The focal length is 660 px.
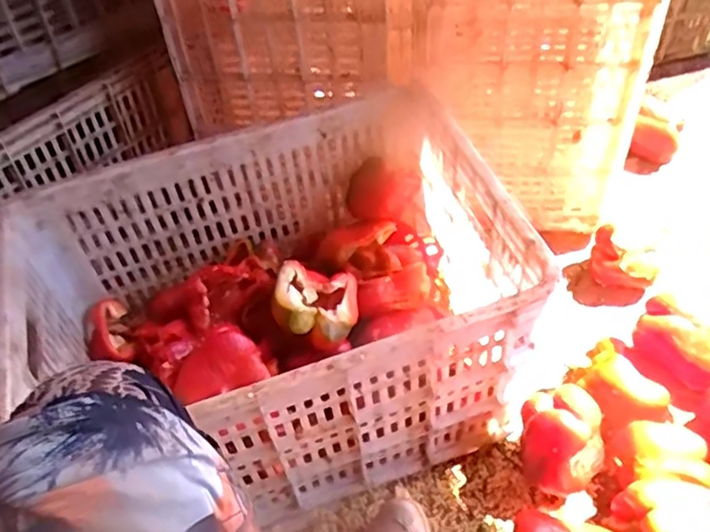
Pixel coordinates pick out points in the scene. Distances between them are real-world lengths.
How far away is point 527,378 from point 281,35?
1.991 feet

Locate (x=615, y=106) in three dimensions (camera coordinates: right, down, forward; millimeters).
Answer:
(340, -208, 872)

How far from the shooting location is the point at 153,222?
778 millimetres

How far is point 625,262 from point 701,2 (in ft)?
2.354

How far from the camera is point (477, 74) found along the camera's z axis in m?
0.862

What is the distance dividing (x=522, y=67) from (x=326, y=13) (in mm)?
258

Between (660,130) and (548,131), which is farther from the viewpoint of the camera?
(660,130)

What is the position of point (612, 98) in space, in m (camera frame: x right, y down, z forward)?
(0.334, -0.217, 0.866)

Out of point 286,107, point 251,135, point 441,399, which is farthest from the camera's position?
point 286,107

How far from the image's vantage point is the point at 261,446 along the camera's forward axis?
61.7 cm

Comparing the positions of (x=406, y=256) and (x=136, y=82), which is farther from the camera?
(x=136, y=82)

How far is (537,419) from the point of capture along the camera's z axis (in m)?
0.724

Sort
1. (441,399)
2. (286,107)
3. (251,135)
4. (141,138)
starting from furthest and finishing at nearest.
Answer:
1. (141,138)
2. (286,107)
3. (251,135)
4. (441,399)

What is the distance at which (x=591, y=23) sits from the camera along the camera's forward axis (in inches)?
31.81

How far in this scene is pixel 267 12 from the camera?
82.2 centimetres

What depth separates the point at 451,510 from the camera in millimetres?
784

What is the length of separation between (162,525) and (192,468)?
38mm

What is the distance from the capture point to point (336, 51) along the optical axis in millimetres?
833

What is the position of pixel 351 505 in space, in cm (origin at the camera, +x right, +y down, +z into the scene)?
(-0.4, 27.9, 76.1)

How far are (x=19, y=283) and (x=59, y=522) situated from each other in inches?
16.21

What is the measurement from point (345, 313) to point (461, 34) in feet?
1.222

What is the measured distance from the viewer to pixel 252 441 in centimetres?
60.2
